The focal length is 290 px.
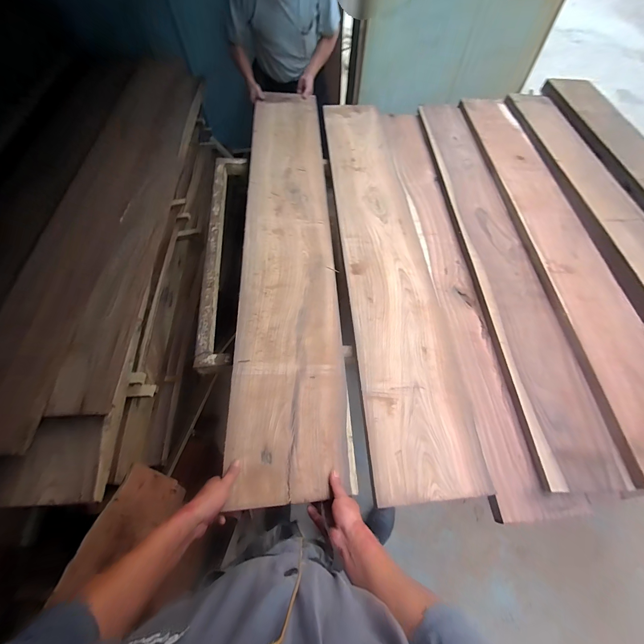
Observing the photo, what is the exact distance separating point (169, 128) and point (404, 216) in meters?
1.156

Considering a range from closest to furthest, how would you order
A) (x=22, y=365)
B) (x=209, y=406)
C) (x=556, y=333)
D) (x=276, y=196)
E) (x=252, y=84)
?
(x=22, y=365) < (x=556, y=333) < (x=276, y=196) < (x=209, y=406) < (x=252, y=84)

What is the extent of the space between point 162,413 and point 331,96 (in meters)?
2.086

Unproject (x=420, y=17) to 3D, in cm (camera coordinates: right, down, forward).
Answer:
(58.8, -181.7, 171.2)

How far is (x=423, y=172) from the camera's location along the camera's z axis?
1.274 m

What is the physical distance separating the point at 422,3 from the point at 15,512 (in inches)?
115.69

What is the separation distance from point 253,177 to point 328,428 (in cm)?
97.5

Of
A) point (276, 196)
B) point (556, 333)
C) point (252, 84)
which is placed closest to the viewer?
point (556, 333)

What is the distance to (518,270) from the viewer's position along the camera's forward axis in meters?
1.007

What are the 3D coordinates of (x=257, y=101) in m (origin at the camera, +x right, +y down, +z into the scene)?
(-0.320, -1.089, 1.420)

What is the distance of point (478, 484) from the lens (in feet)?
2.343

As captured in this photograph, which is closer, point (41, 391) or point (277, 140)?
point (41, 391)

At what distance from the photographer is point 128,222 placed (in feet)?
3.432

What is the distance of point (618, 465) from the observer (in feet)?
2.395

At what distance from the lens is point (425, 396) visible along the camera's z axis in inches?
31.78

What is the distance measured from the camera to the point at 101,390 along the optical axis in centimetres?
77.6

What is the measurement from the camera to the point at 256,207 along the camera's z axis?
3.446 feet

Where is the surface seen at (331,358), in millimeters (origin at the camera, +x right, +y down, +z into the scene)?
(25, 102, 799)

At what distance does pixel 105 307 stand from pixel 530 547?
210.9 centimetres

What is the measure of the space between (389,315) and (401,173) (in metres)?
0.741

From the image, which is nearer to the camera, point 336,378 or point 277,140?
point 336,378

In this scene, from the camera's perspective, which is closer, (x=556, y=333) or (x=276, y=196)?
(x=556, y=333)

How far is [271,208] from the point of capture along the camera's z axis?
106.2 centimetres
